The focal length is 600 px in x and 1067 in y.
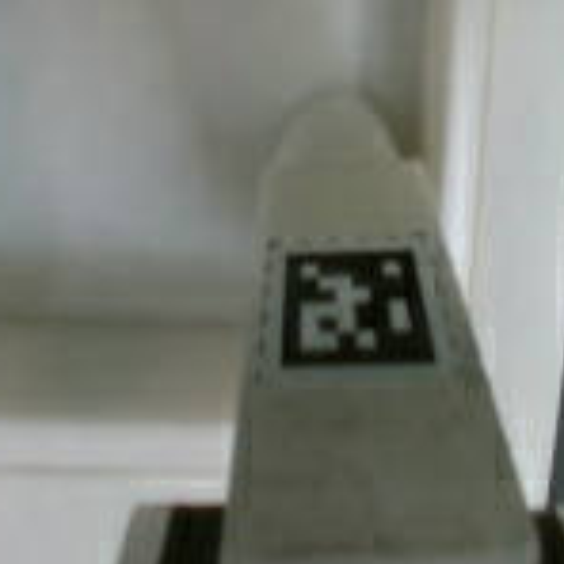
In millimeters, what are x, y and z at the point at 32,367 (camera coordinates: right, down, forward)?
(-58, 11, 146)

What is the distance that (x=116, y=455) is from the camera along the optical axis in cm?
13.7

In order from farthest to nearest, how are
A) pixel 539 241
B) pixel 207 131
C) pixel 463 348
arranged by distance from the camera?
pixel 207 131 → pixel 539 241 → pixel 463 348

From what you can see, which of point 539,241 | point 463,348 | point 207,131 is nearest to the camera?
point 463,348

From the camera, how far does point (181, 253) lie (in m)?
0.153

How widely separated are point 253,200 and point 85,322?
0.154 feet

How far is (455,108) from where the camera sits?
0.115 metres

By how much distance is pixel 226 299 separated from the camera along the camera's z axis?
0.511 feet

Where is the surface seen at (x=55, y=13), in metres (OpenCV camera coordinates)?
(-0.052, -0.035, 0.140)

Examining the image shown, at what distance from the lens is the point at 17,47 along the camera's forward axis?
142mm

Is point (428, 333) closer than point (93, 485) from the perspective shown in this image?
Yes

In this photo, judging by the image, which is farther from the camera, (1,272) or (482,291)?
(1,272)

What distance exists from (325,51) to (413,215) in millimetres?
50

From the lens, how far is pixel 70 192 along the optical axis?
0.492 feet

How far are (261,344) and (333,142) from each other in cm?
5.9

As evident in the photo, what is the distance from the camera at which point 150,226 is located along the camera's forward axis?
0.151 metres

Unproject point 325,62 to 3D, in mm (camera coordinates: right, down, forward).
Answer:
(10, -29, 141)

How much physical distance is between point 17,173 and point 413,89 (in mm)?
96

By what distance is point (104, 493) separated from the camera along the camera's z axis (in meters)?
0.139

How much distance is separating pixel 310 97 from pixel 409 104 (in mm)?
24

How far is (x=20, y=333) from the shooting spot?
0.155 m

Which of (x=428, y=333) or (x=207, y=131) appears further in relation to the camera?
(x=207, y=131)

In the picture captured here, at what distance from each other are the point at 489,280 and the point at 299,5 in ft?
0.181
